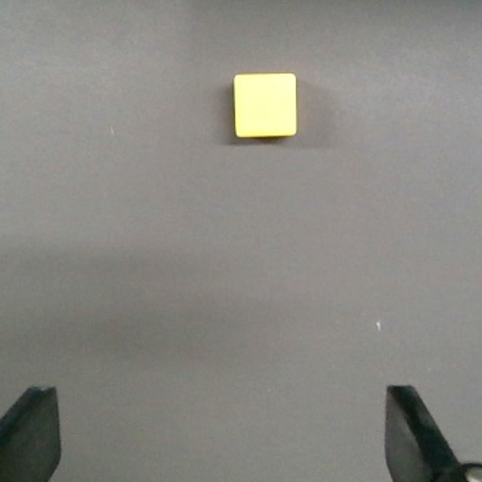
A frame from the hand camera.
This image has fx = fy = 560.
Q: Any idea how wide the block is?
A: In reality, the block is 53 mm wide.
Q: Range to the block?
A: From where the picture was taken, the block is about 456 mm away.
